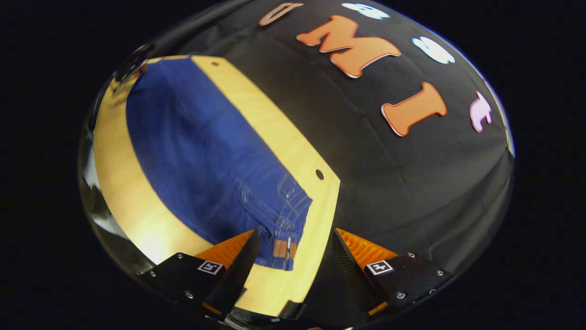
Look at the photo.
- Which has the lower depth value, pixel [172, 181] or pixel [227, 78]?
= pixel [172, 181]
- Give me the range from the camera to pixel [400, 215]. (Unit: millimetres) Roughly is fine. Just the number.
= 514
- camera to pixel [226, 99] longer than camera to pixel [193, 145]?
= Yes
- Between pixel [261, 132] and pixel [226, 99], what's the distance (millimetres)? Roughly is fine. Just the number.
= 190
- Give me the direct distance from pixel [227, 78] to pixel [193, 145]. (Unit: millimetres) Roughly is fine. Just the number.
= 506
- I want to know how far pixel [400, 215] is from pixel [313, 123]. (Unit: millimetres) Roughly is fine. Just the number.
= 629
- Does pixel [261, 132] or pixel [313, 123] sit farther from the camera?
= pixel [313, 123]
